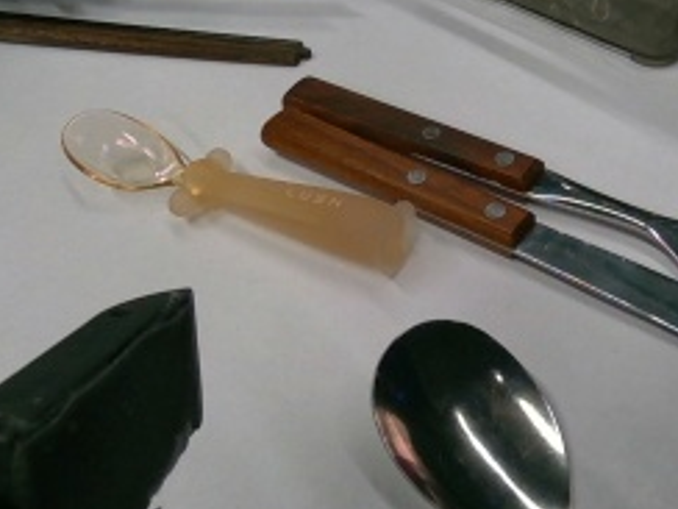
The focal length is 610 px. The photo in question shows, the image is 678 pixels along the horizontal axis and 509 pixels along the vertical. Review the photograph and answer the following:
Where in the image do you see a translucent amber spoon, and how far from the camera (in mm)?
[254, 187], 189 mm

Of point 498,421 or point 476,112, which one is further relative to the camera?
point 476,112

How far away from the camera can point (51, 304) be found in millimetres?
191

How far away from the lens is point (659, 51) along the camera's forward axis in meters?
0.200

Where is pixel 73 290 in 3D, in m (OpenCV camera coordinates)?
(-0.078, 0.011, 0.193)

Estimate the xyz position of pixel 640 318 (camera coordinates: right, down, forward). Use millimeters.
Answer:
(75, 16, 141)

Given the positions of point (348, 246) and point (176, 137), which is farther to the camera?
point (176, 137)

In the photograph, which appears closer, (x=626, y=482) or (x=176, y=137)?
(x=626, y=482)

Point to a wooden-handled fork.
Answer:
(615, 215)

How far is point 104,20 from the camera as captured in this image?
0.310 metres

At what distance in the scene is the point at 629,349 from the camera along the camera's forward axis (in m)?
0.137

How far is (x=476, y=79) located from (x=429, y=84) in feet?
0.057

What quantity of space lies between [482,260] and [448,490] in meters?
0.068

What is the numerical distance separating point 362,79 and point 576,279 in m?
0.122

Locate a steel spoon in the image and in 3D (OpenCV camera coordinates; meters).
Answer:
(468, 432), at (0.027, 0.036, 0.121)

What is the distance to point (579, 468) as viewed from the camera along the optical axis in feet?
0.404

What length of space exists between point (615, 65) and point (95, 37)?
22.4 centimetres

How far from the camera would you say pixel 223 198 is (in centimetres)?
19.4

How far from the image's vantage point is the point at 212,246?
7.56 inches

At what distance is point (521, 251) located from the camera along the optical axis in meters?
0.160
